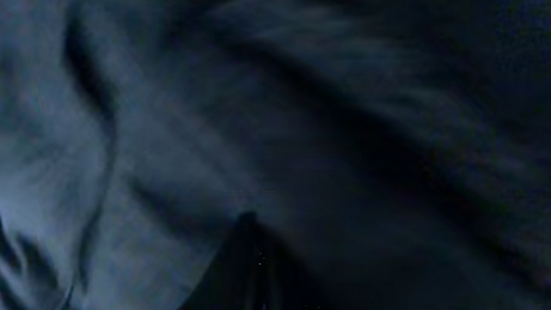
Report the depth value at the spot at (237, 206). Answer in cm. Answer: 11.1 centimetres.
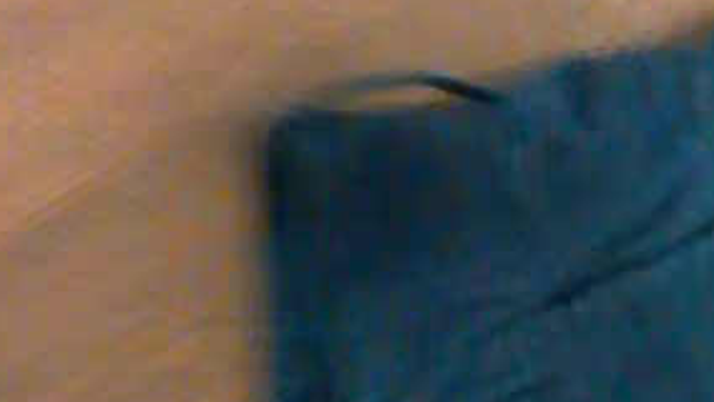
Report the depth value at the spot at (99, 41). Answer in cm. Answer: 19.7 centimetres.
